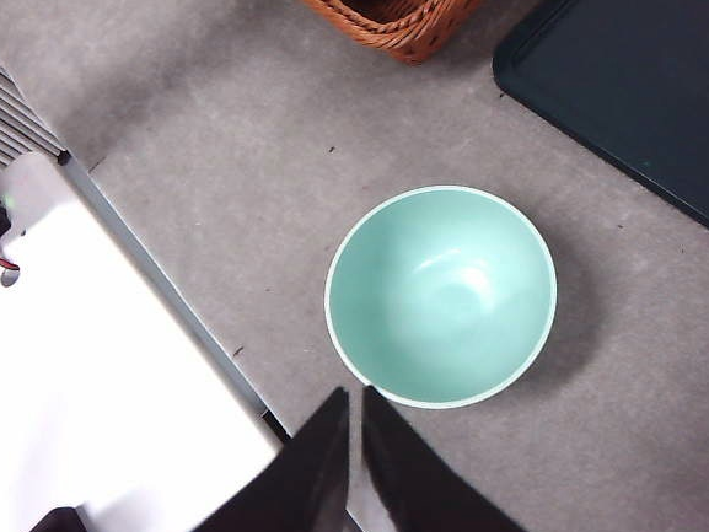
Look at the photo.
Find the distance between the spot at (218, 73) and the camera. [millimetres]
463 millimeters
What depth would a depth sensor at the camera report for the spot at (202, 38)? [millimetres]
482 millimeters
Length of the straight line joining the spot at (683, 377) and the spot at (202, 38)? [millimetres]
440 millimeters
Which is closest to the camera between the spot at (440, 358) and the spot at (135, 438)?
the spot at (440, 358)
